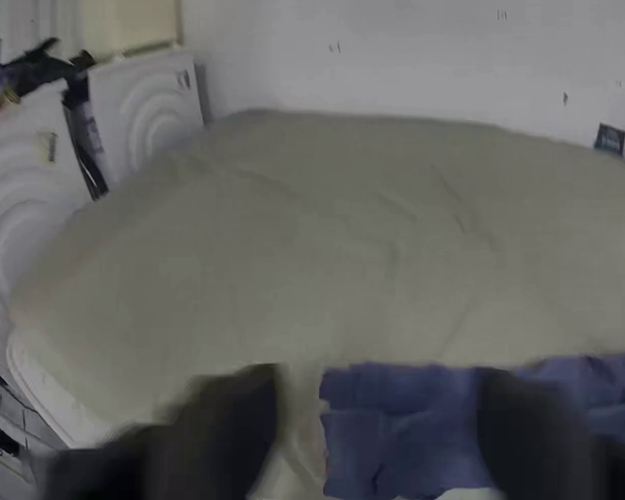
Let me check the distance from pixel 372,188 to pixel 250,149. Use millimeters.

around 392 mm

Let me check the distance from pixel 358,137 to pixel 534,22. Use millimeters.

around 865 mm

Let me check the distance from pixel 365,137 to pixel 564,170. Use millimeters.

around 590 mm

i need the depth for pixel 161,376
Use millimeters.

around 272 mm

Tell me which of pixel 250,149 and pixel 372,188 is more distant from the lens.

pixel 250,149

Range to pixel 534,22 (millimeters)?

around 614 mm

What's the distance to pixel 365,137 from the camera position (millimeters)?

around 765 mm

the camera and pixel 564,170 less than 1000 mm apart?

yep

